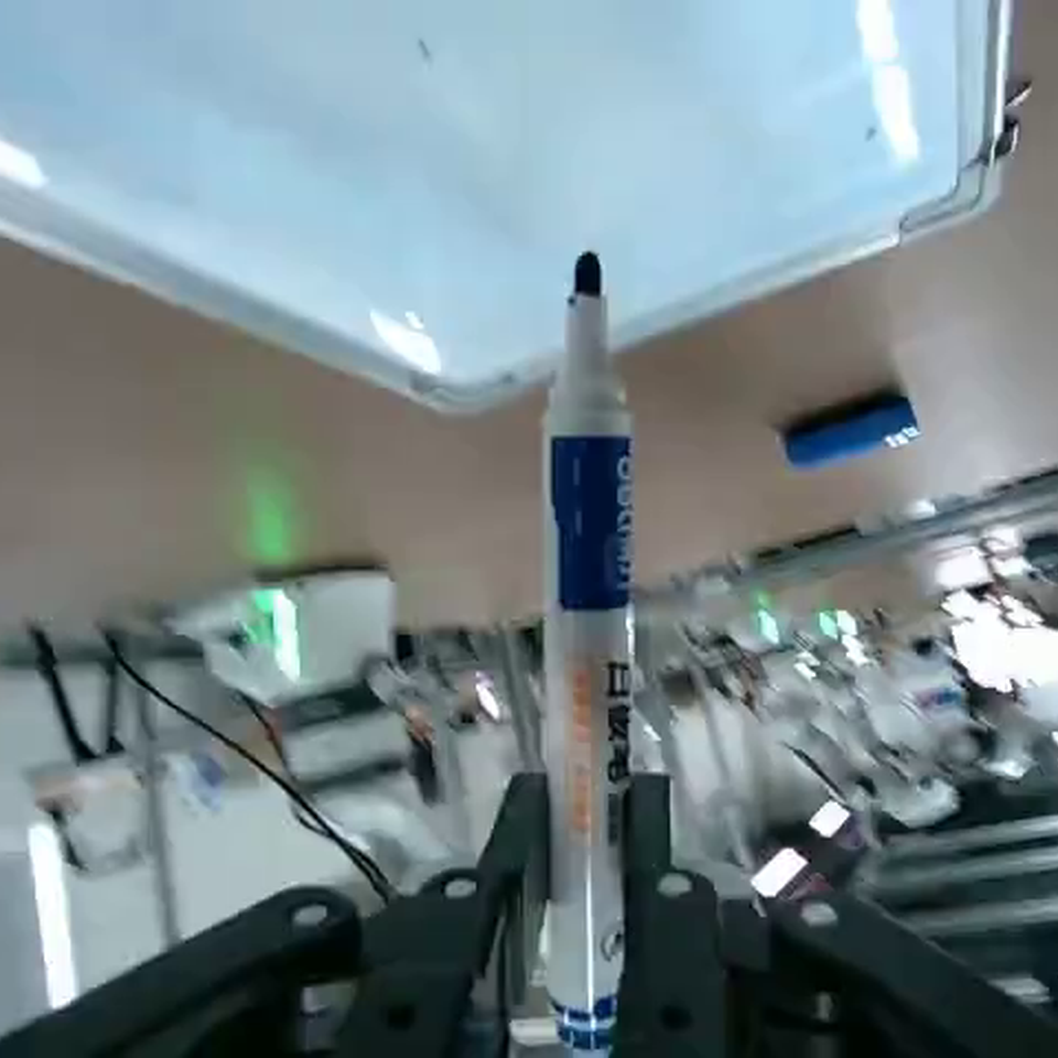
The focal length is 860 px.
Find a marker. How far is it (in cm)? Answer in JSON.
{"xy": [587, 419], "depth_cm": 13.1}
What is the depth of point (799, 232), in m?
0.38
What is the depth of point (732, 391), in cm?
60.3
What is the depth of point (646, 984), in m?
0.08
